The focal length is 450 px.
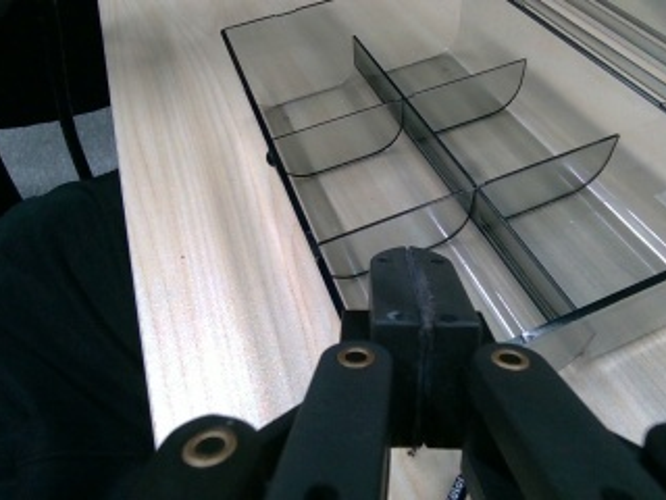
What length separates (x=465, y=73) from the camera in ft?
0.781

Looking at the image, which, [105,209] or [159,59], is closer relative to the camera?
[159,59]

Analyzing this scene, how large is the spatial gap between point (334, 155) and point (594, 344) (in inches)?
5.29

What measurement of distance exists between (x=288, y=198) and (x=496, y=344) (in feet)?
0.464

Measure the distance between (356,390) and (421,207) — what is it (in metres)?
0.132

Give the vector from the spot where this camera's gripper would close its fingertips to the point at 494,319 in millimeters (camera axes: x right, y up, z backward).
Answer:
(39, -17, -40)

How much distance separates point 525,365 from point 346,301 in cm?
10.1

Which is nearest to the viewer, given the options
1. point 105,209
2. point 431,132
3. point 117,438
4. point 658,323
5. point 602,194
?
point 658,323

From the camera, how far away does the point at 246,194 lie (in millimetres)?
205

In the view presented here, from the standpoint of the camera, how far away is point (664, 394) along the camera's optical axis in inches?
5.05

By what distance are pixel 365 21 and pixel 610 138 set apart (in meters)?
0.159

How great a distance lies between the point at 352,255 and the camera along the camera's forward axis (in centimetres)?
17.6

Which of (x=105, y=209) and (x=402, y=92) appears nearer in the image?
(x=402, y=92)

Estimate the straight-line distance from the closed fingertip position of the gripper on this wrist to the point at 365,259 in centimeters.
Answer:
6.3

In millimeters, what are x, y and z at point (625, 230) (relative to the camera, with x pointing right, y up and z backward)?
(111, 8, -165)

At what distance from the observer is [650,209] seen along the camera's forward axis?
16.8 cm

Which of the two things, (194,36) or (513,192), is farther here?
(194,36)

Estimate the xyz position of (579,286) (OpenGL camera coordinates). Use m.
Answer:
(0.087, -0.013, -0.154)

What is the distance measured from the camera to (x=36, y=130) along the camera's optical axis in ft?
4.345

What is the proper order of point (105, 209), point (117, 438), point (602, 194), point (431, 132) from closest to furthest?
point (602, 194) → point (431, 132) → point (117, 438) → point (105, 209)

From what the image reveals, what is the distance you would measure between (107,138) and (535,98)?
1.165 m

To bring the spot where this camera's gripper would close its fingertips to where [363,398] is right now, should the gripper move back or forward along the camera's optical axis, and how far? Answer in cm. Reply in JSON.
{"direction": "back", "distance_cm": 5.1}

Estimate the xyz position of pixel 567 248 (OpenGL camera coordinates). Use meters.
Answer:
(0.088, 0.000, -0.164)

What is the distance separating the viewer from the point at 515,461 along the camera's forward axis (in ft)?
0.173

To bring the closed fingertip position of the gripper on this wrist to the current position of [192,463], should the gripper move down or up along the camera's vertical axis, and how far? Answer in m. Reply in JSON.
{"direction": "down", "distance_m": 0.018}

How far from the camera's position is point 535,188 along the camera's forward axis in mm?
183

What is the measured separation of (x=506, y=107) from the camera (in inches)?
8.55
